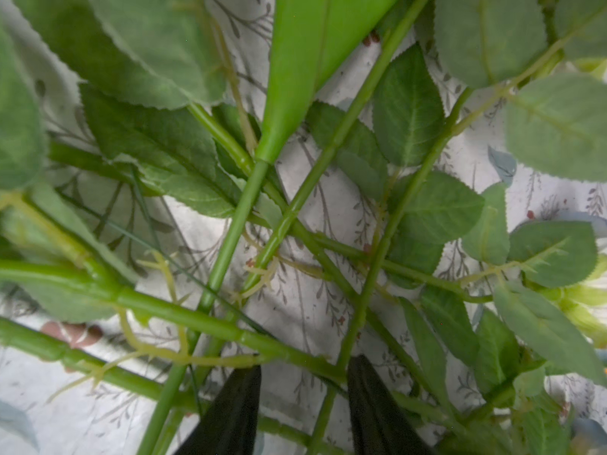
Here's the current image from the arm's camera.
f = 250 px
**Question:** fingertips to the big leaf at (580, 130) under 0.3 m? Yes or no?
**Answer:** Yes

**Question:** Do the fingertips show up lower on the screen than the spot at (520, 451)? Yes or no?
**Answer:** No

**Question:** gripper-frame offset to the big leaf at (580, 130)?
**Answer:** Right: 0.098 m; up: 0.075 m; forward: 0.034 m

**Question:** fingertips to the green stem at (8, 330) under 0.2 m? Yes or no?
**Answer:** Yes

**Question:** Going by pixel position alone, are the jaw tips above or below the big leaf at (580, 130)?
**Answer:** Below

